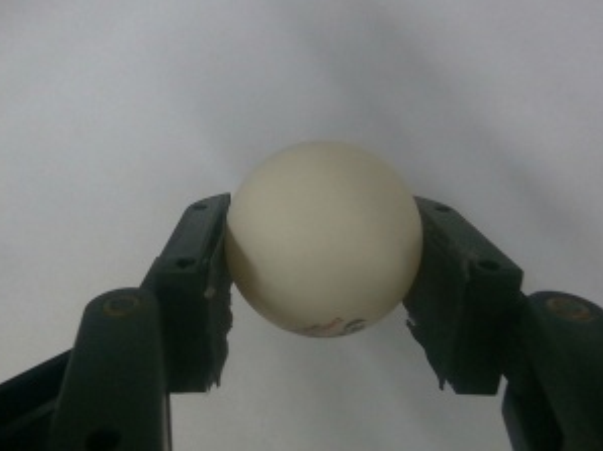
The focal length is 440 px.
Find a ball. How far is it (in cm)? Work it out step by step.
Position in the image: (324, 239)
Opposite edges: (227, 239), (419, 239)
Span in the image = 419 − 227 = 192 px
Physical span ≈ 3.8 cm
Distance = focal length × physical span ÷ span in the image = 440 × 3.8 ÷ 192 = 8.7 cm
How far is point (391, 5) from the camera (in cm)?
18.5
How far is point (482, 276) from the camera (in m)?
0.070
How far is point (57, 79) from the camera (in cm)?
18.7
